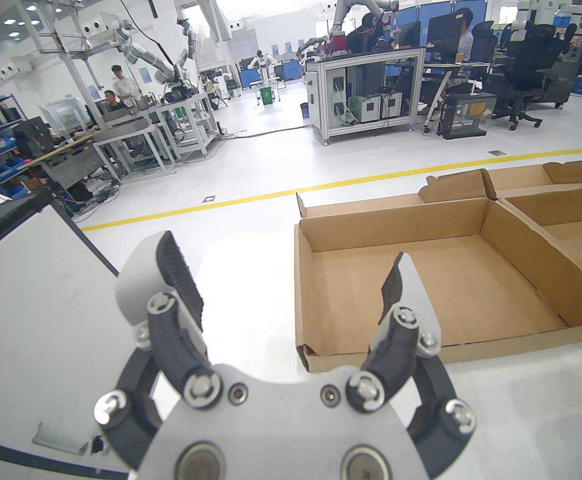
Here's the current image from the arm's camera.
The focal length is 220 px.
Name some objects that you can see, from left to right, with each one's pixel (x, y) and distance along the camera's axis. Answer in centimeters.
- white metal workbench: [196, 110]; 346.2 cm
- blue partition panel: [247, 77]; 581.6 cm
- green trash bin: [266, 92]; 536.4 cm
- blue partition panel: [292, 70]; 552.9 cm
- white electronic device: [365, 109]; 272.5 cm
- white electronic device: [390, 103]; 269.7 cm
- blue partition panel: [407, 15]; 261.8 cm
- black computer monitor: [409, 33]; 251.5 cm
- white metal workbench: [418, 54]; 238.5 cm
- black computer monitor: [444, 32]; 221.9 cm
- black office chair: [484, 42]; 211.1 cm
- open cardboard box: [495, 285]; 28.1 cm

